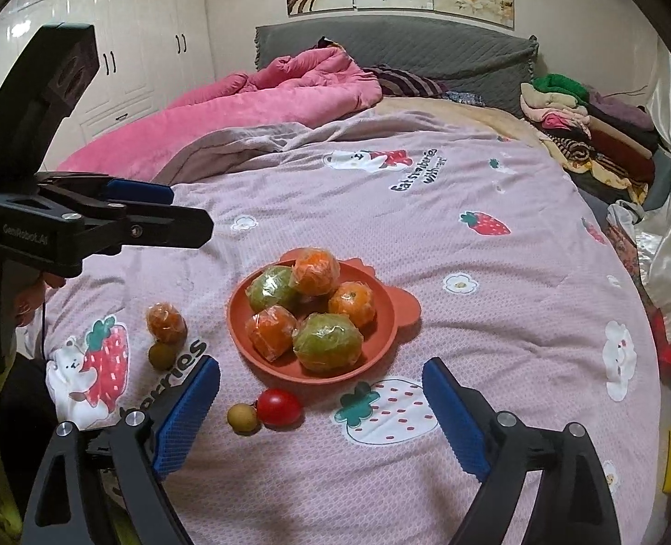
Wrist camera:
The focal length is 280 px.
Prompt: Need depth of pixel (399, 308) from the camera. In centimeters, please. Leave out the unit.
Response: 22.8

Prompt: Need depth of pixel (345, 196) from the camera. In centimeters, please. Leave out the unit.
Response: 39.6

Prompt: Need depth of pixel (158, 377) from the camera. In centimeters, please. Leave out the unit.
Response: 20.7

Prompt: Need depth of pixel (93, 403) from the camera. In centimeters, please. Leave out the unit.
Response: 17.7

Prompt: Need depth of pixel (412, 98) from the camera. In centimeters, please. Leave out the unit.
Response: 128.7

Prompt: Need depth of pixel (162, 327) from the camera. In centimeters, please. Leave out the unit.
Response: 22.2

